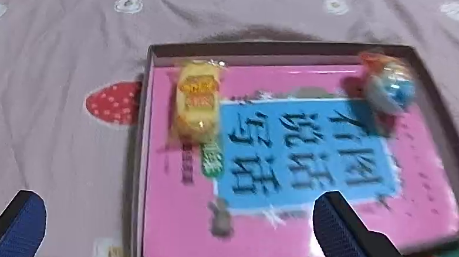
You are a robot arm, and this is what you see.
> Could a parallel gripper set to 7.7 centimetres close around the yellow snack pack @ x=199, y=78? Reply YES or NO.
YES
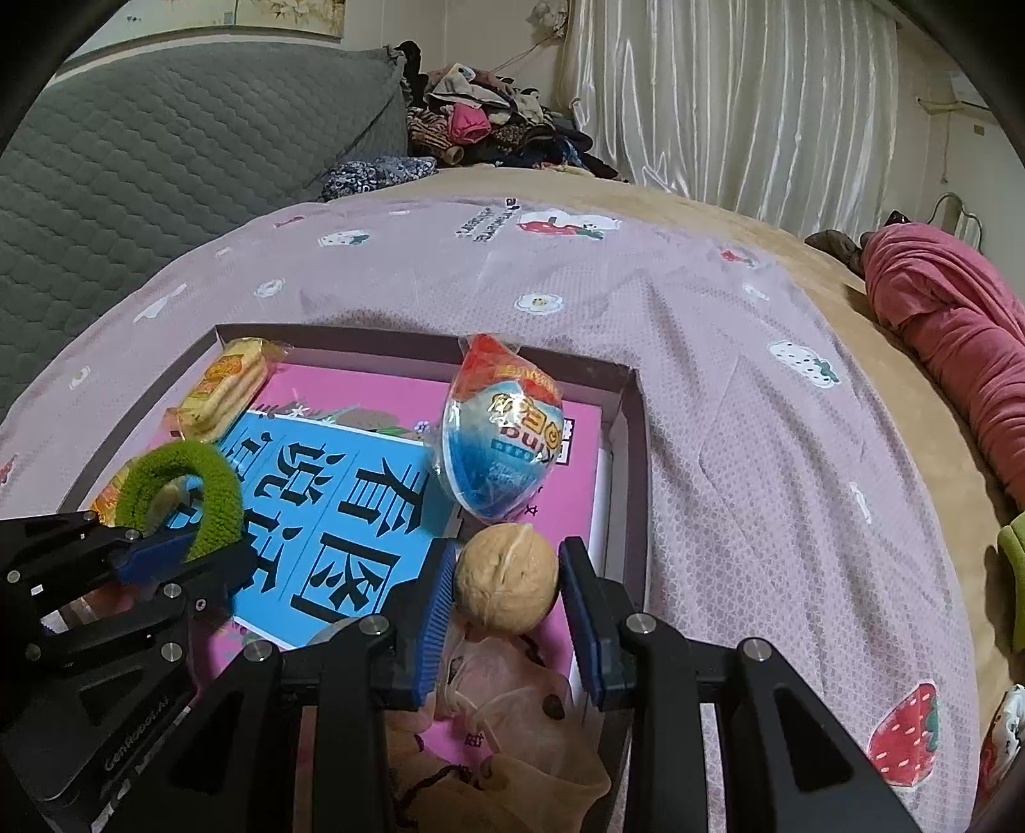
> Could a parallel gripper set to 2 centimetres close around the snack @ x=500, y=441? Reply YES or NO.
NO
